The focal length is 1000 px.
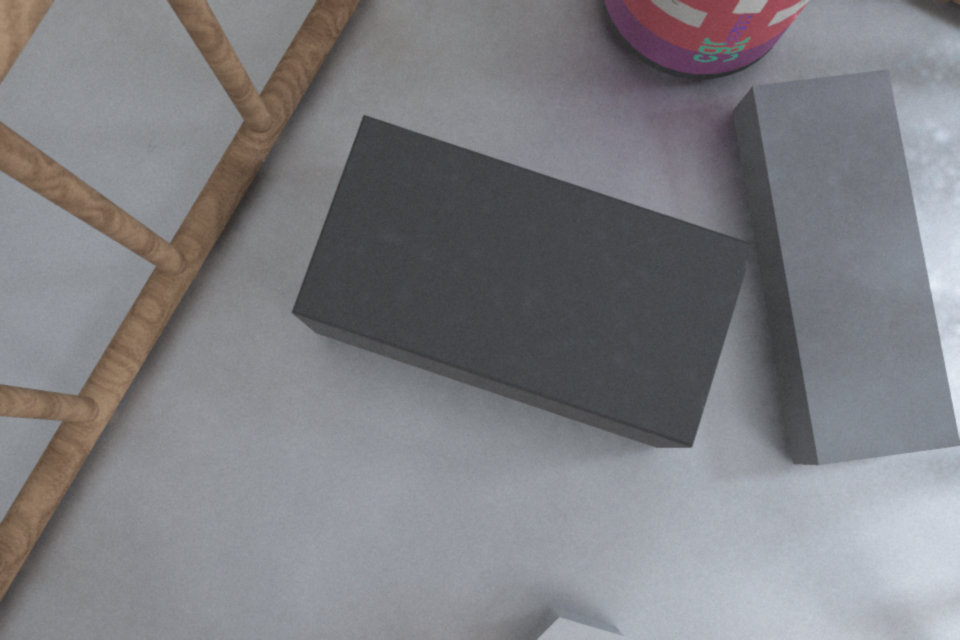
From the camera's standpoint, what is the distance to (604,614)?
0.290 metres

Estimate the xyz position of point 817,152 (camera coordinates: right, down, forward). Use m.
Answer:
(0.096, -0.048, 0.287)

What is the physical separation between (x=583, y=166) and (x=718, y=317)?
75 mm

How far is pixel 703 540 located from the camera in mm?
293

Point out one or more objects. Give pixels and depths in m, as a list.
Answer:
- box (523,285): 0.255 m

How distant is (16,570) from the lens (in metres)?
0.280

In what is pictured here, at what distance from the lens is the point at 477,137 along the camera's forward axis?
1.009ft

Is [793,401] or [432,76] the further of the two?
[432,76]

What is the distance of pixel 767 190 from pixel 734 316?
3.9 centimetres

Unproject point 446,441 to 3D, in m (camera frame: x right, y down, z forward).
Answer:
(-0.010, 0.036, 0.295)

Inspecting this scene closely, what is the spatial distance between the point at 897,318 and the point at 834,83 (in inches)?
2.75

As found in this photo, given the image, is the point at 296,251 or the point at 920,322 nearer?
the point at 920,322

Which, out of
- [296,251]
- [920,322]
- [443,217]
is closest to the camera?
[443,217]

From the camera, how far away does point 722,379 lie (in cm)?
30.0

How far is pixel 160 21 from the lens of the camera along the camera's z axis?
1.017ft

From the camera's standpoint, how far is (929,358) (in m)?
0.280

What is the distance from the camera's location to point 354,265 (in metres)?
0.254

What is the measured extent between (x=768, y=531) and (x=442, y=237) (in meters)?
0.131
